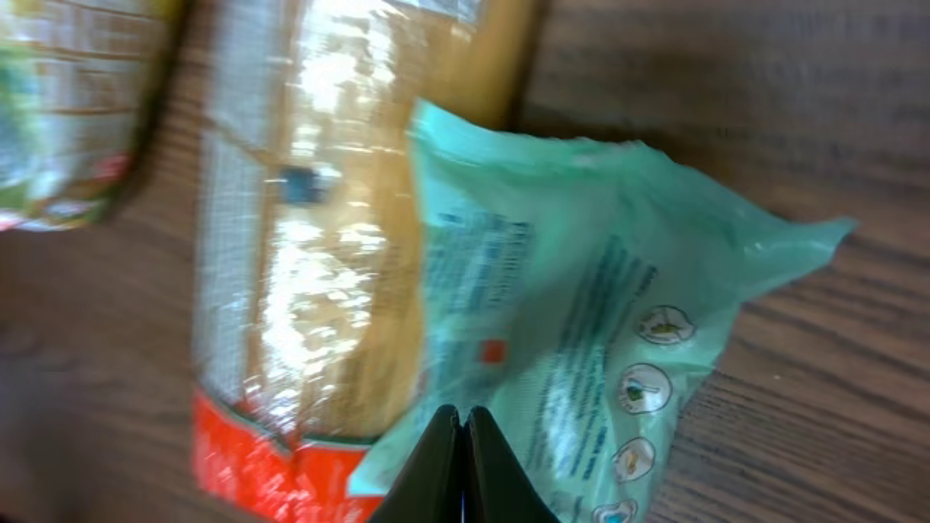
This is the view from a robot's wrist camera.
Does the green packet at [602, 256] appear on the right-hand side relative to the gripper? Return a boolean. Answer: True
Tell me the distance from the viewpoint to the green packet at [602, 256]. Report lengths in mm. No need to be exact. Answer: In camera coordinates, the green packet at [602, 256] has a depth of 94 millimetres.
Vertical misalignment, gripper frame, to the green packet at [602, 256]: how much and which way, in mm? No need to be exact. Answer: In the end effector frame, the vertical misalignment between the approach axis and the green packet at [602, 256] is 33 millimetres up.
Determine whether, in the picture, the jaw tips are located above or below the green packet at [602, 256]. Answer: The jaw tips appear below the green packet at [602, 256] in the picture.
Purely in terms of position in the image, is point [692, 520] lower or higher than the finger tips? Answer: Point [692, 520] is lower in the image.
